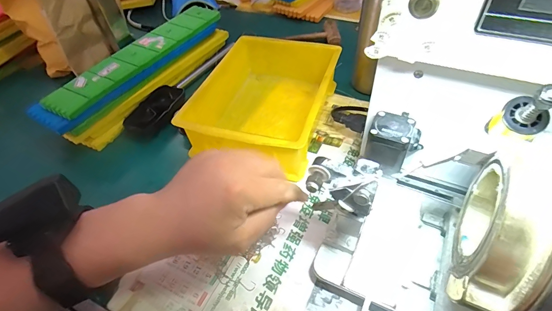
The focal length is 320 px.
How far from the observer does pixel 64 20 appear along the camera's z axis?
19.12 inches

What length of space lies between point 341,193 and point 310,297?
0.130 meters

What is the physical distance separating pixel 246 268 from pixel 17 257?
20.1cm

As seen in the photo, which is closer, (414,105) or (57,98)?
(414,105)

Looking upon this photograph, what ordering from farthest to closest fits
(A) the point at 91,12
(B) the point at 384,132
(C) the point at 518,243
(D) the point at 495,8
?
(A) the point at 91,12 → (B) the point at 384,132 → (D) the point at 495,8 → (C) the point at 518,243

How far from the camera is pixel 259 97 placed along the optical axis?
0.550m

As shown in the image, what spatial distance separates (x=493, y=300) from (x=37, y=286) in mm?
320

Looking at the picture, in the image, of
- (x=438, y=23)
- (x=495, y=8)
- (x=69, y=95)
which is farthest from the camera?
(x=69, y=95)

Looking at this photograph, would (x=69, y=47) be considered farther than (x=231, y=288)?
Yes

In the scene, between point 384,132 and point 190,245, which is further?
point 384,132

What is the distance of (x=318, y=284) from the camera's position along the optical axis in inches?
13.10

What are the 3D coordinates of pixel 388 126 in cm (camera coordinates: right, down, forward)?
(11.7, -3.0, 33.0)

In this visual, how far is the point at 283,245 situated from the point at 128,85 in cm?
34.2

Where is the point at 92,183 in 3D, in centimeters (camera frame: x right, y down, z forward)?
(-26.9, 4.2, 46.7)

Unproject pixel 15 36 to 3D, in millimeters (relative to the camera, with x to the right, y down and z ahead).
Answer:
(-513, -235, 632)

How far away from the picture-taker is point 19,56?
0.645 meters

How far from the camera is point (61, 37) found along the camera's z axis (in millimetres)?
497

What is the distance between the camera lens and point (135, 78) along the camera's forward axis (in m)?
0.500

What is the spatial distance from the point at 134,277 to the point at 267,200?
194mm

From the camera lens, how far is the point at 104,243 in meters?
0.253

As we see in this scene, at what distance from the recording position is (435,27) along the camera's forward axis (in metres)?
0.246

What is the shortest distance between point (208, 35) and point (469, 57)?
1.608 feet

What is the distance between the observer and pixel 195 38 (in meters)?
0.591
